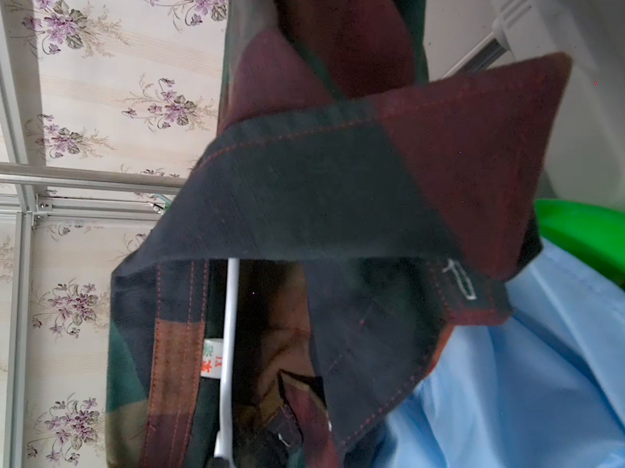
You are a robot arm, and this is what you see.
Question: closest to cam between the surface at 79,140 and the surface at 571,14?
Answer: the surface at 571,14

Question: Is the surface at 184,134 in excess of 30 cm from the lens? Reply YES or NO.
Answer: YES

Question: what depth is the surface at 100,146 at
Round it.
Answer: 69 cm

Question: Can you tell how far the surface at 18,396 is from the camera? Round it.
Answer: 61 cm

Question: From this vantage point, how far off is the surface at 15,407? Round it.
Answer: 61 cm

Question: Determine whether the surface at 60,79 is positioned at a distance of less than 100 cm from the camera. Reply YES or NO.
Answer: YES

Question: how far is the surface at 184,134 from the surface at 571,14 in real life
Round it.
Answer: 61 cm

